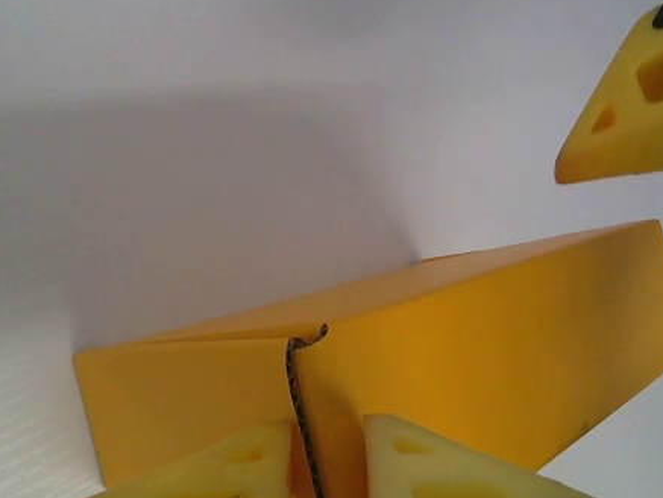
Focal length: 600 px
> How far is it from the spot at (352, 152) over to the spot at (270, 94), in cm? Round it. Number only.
4
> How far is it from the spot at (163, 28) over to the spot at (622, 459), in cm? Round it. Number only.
35
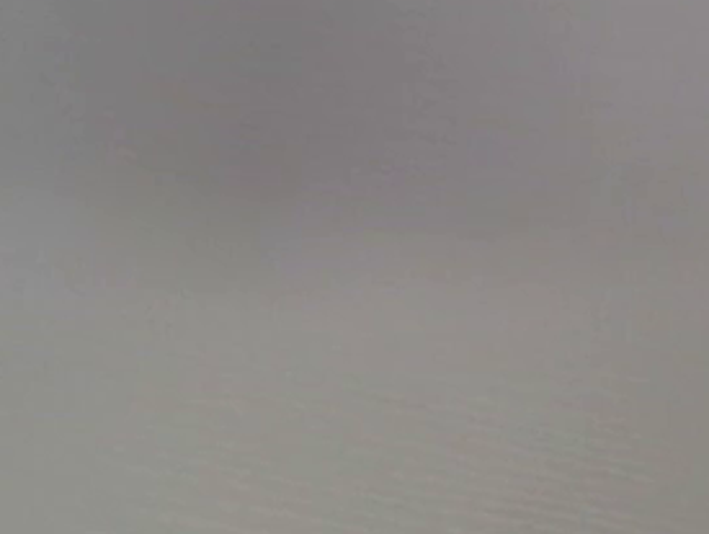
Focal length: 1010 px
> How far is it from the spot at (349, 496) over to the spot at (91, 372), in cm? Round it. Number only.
7
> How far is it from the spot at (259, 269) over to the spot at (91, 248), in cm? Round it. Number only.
4
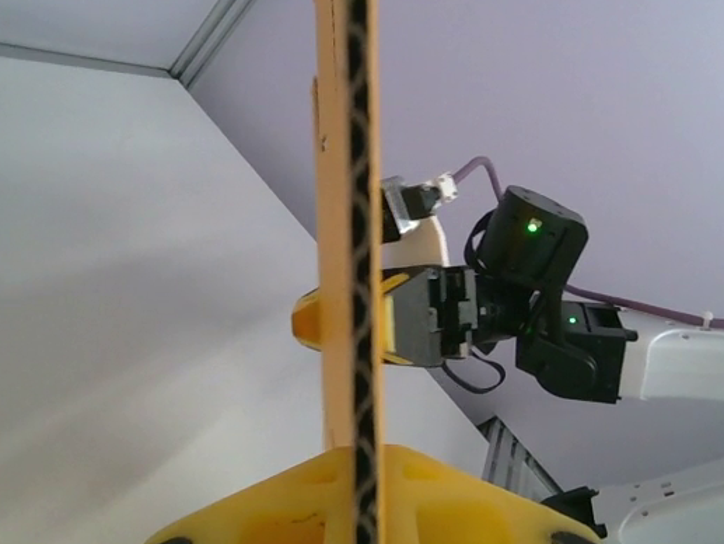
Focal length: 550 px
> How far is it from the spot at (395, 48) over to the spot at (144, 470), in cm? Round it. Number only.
59
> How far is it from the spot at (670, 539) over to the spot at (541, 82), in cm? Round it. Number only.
51
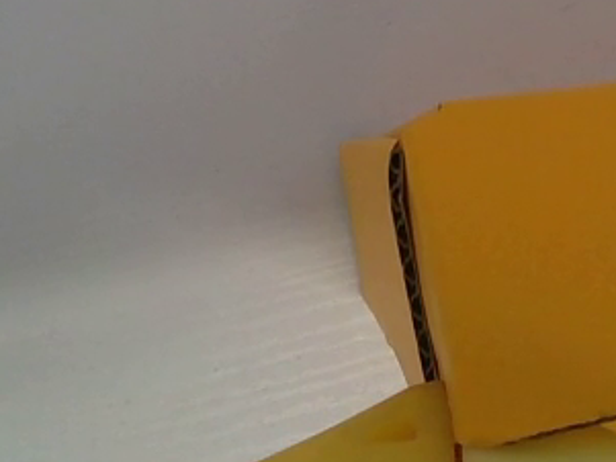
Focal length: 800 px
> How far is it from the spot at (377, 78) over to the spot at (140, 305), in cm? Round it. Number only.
8
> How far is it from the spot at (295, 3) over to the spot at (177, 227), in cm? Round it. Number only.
6
